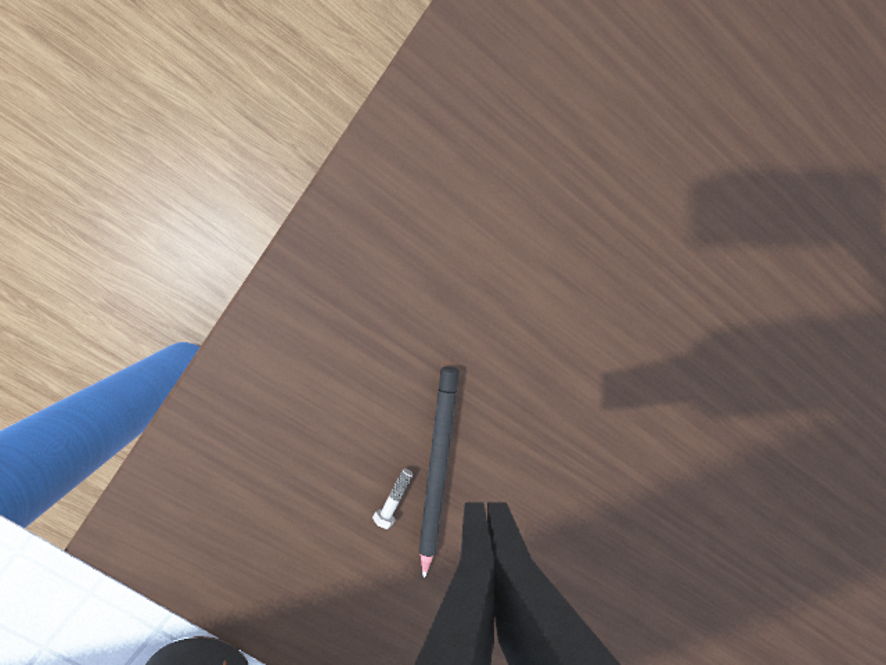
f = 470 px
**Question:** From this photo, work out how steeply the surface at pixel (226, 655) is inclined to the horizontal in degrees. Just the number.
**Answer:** 90

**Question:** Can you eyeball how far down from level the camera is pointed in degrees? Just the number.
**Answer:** 77

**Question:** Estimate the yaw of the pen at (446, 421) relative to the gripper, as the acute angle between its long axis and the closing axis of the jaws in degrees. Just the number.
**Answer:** 82

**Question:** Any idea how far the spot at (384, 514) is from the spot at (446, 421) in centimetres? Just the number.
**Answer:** 6

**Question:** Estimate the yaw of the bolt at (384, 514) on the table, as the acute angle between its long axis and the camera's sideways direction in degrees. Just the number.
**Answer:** 63

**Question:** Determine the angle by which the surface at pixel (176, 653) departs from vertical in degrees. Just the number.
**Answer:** 0

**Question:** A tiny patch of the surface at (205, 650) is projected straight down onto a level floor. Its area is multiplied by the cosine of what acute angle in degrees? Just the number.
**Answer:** 90

